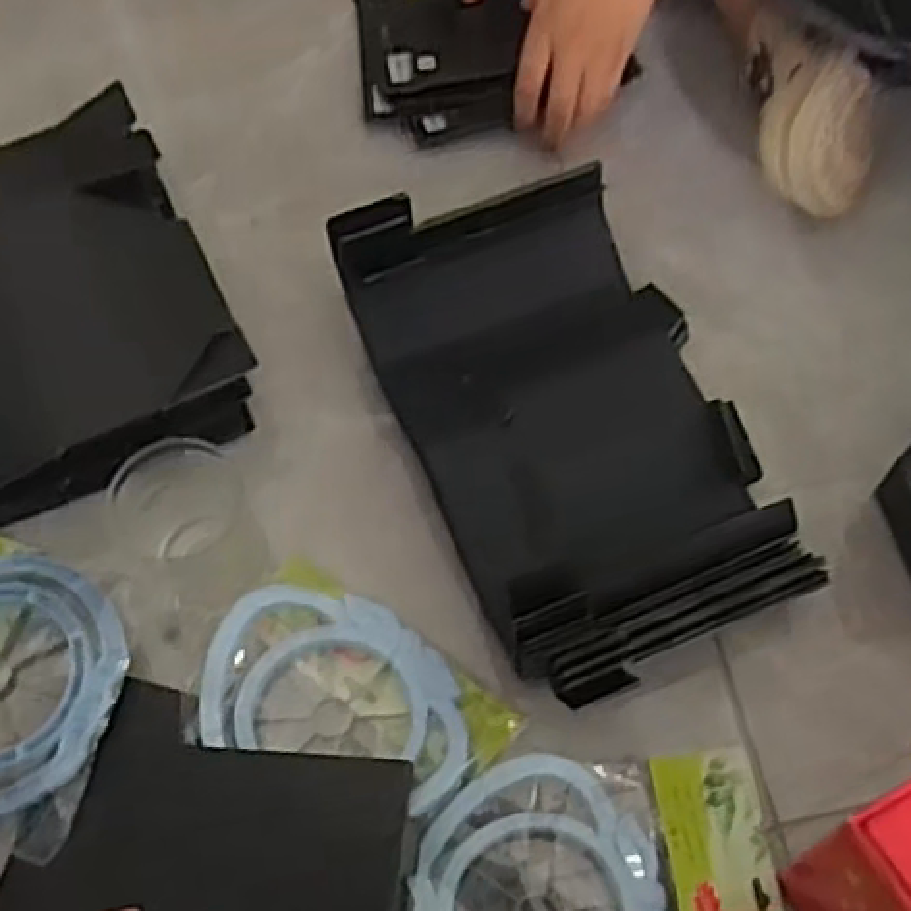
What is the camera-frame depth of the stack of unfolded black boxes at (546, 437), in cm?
69.3
